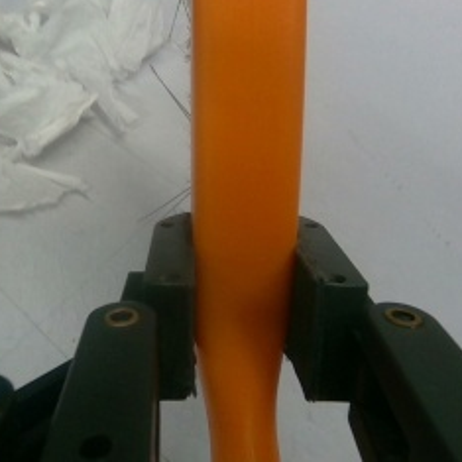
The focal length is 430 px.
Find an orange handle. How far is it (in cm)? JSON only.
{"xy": [248, 22], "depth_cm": 7.8}
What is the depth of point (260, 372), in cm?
9.4
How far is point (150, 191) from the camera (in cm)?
21.1
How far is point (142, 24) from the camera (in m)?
0.279
